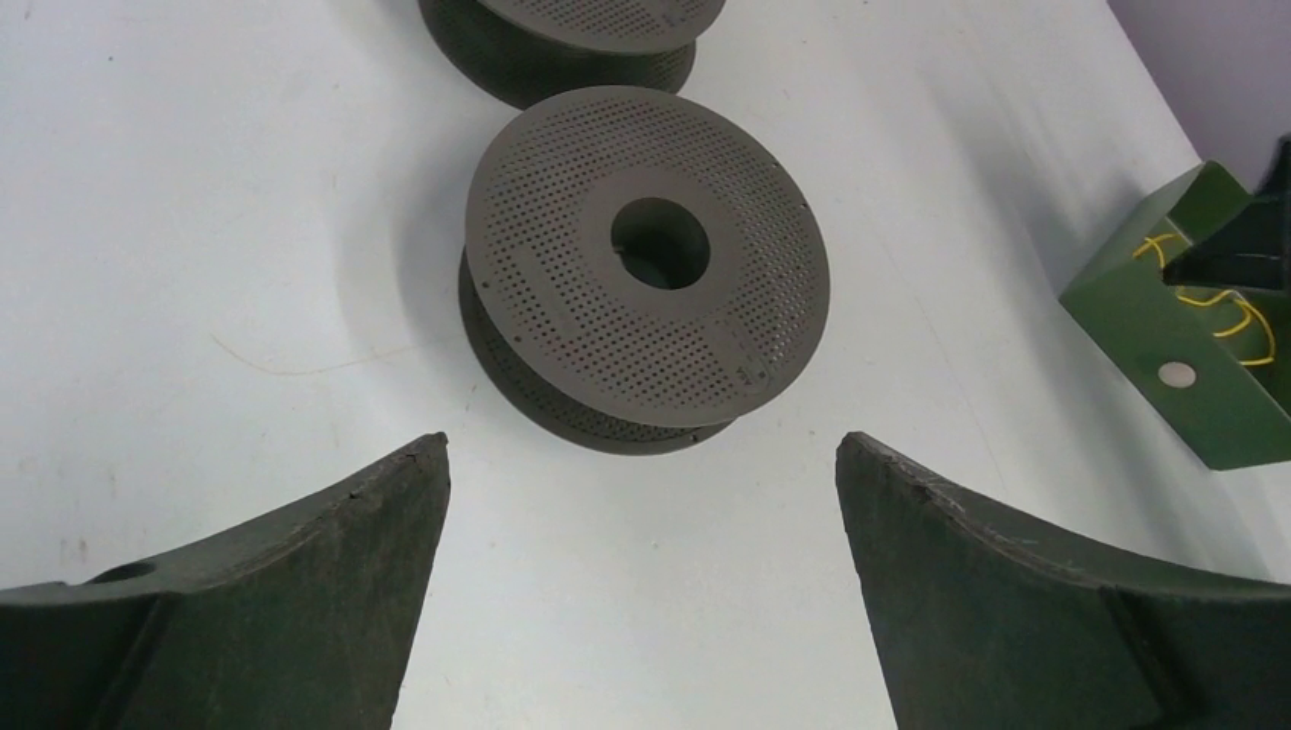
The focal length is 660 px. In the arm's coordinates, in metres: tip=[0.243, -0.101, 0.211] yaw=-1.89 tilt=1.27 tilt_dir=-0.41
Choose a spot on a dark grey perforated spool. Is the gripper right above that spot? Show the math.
Dark grey perforated spool: at (638, 330)
Where the gripper would land: (530, 548)
Offset right in the picture ≈ 0.038 m
Offset up in the picture ≈ 0.097 m
Picture right, in the arm's axes = (cos(yaw), sin(yaw)) = (cos(-1.89), sin(-1.89)) = (-0.314, -0.949)
Picture up, in the arm's axes = (-sin(yaw), cos(yaw)) = (0.949, -0.314)
Move = offset right × picture right + offset up × picture up = 0.038 × (-0.314, -0.949) + 0.097 × (0.949, -0.314) = (0.080, -0.067) m
Target = tip + move = (0.243, -0.101) + (0.080, -0.067) = (0.323, -0.168) m
Length of the move = √(0.080² + (-0.067)²) = 0.104 m
Lined up (within 0.02 m)? 0.104 ≥ 0.02, so no
